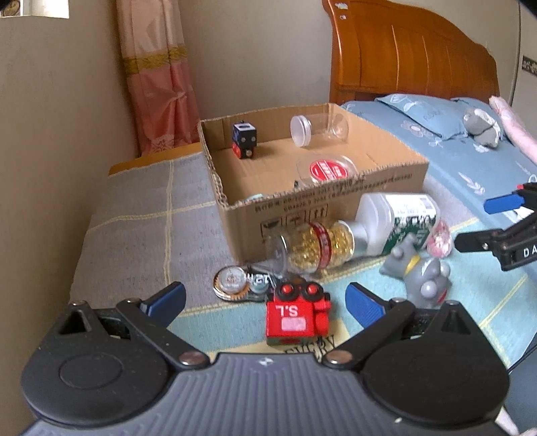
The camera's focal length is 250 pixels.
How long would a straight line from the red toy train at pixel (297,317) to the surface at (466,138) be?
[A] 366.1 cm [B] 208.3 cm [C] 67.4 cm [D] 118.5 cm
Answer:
[D] 118.5 cm
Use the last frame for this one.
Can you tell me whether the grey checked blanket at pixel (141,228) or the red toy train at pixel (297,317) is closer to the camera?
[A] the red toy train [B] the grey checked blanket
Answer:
[A] the red toy train
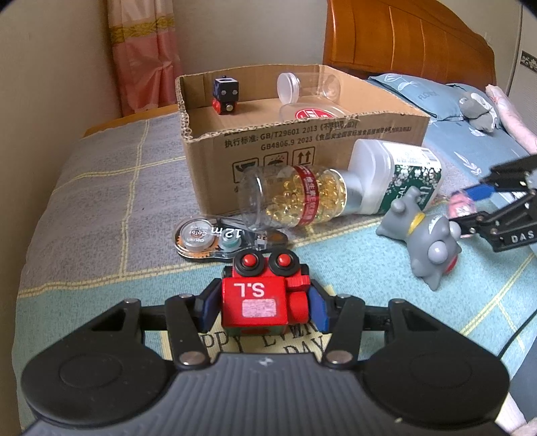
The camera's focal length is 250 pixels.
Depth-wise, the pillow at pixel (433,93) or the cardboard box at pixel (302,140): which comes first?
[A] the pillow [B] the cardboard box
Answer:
[B] the cardboard box
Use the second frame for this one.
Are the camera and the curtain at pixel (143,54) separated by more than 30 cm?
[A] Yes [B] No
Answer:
[A] Yes
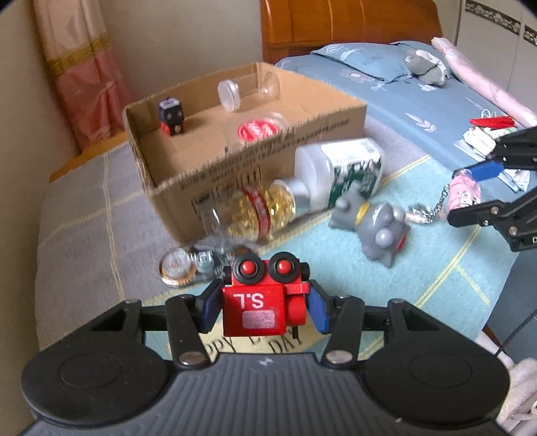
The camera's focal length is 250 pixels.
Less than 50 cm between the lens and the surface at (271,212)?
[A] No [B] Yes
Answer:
[B] Yes
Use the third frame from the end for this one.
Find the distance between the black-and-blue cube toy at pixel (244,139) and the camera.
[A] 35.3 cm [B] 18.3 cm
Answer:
[A] 35.3 cm
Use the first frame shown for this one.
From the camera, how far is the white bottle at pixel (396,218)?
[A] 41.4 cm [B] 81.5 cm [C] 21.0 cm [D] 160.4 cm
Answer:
[C] 21.0 cm
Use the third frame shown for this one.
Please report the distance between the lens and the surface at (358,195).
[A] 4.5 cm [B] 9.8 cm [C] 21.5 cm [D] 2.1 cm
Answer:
[C] 21.5 cm
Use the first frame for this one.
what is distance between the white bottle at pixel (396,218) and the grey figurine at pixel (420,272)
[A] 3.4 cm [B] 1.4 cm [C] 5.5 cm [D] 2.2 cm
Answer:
[C] 5.5 cm
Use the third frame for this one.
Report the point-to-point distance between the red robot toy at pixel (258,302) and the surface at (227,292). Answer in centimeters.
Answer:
1.8 cm
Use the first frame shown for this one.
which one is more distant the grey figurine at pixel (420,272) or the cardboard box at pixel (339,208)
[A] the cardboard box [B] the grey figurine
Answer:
[A] the cardboard box
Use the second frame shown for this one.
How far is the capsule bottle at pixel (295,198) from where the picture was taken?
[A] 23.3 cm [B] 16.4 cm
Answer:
[B] 16.4 cm
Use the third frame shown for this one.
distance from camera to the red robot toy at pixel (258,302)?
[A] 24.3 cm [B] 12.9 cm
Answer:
[B] 12.9 cm
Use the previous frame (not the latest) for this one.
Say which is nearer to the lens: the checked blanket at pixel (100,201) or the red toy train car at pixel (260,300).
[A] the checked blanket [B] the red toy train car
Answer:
[B] the red toy train car
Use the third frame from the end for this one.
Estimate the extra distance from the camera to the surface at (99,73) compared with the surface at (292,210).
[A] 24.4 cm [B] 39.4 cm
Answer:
[A] 24.4 cm
